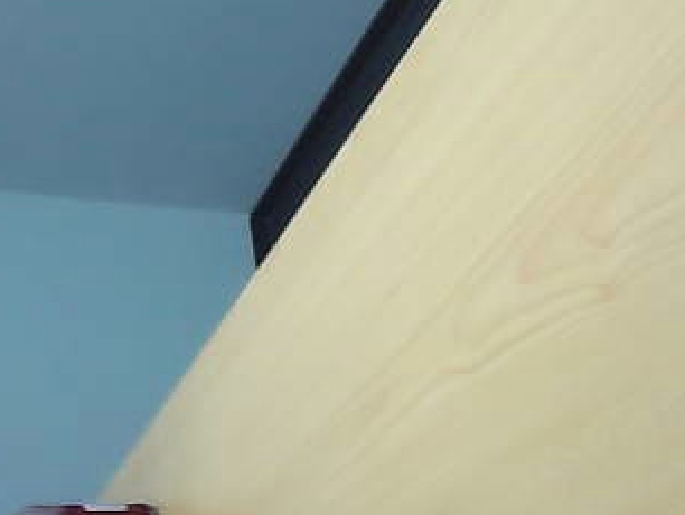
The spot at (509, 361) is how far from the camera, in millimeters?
about 521 mm
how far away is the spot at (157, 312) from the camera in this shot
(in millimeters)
about 2583 mm
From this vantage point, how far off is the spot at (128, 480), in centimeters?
about 119.9 cm
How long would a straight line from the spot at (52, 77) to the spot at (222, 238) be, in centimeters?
about 73.1 cm
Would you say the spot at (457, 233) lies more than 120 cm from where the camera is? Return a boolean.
false
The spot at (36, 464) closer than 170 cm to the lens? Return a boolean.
false
